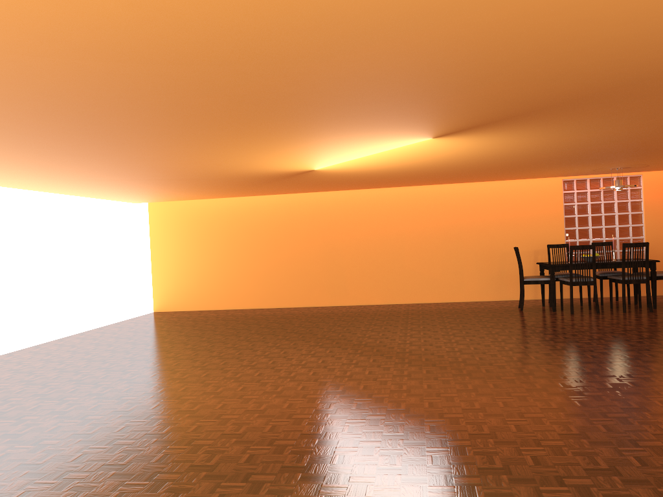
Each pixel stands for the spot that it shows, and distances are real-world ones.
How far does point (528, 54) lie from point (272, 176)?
404 centimetres

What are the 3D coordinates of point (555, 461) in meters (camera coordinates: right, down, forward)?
(0.95, 0.90, 2.43)

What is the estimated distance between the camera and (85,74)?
93.2 inches

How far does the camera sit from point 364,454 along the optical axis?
2.62 m

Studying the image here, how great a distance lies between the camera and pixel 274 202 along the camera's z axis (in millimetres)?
8866

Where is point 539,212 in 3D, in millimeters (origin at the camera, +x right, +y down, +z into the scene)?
(3001, -520, 8303)

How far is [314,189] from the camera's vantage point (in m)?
7.88

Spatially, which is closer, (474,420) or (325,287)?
(474,420)

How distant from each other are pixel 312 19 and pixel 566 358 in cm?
350

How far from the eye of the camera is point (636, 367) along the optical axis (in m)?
4.00

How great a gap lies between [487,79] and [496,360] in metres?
2.43

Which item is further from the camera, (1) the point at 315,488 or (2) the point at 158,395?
(2) the point at 158,395

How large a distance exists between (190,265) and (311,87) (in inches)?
267

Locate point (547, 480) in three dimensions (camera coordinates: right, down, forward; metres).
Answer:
(0.85, 0.91, 2.25)

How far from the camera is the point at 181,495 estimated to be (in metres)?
2.28

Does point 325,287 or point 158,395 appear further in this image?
point 325,287

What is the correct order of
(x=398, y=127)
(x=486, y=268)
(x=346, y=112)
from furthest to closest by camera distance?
(x=486, y=268) > (x=398, y=127) > (x=346, y=112)

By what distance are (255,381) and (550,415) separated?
203 cm

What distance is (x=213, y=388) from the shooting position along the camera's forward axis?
399 centimetres

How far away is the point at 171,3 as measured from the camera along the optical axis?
1725 millimetres

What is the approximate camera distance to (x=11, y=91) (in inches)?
101

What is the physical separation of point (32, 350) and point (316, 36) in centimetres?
531

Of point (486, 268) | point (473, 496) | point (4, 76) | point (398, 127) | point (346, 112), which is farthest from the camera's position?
point (486, 268)
